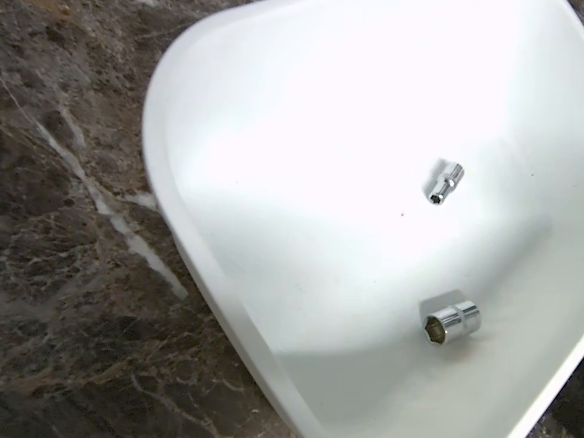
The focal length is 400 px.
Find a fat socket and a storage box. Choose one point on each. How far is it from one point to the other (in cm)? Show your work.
Fat socket: pixel (449, 325), depth ≈ 19.5 cm
Storage box: pixel (329, 85), depth ≈ 19.2 cm
Gap in the image plane ≈ 12.2 cm
Depth gap = 19.5 − 19.2 = 0.3 cm
Total distance = √(gap in the image plane² + depth gap²) = √(12.2² + 0.3²) = 12.2 cm
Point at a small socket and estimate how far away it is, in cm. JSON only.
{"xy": [442, 181], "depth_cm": 23.2}
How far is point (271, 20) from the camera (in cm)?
13.7
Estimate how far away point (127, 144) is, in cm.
17.1
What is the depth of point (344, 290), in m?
0.195
